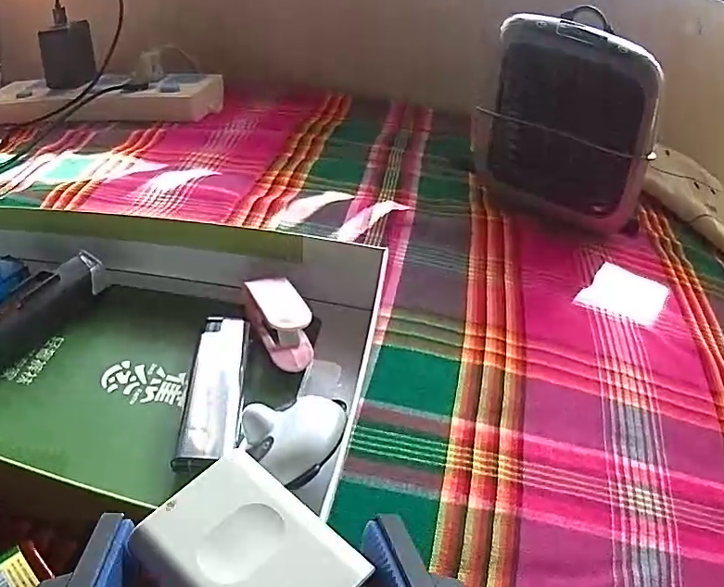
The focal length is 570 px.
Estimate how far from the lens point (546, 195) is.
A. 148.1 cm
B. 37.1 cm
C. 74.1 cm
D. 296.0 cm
B
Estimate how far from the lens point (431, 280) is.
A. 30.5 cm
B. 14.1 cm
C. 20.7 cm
A
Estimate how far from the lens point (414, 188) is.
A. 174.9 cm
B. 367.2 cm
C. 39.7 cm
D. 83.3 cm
C
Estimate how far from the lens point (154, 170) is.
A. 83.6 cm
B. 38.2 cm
B
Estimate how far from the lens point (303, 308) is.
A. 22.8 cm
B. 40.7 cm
A
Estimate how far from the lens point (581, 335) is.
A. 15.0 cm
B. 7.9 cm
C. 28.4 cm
C
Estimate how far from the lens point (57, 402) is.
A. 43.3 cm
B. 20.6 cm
B
